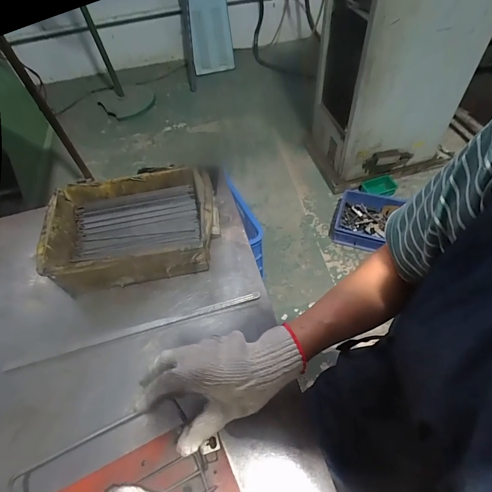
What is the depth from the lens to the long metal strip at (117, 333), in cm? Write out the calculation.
Edges: (4, 367), (260, 295)
Actual size across the view: about 38.1 cm
Apparent size = sqrt((260 - 4)^2 + (367 - 295)^2) = 266 px
Focal length: about 320 px
Distance from the camera = focal length * actual size / apparent size = 320 * 38.1 / 266 = 45.8 cm
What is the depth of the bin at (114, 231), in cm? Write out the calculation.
Edges: (36, 248), (213, 219)
Actual size across the view: about 29.5 cm
Apparent size = sqrt((213 - 36)^2 + (248 - 219)^2) = 179 px
Distance from the camera = focal length * actual size / apparent size = 320 * 29.5 / 179 = 52.7 cm
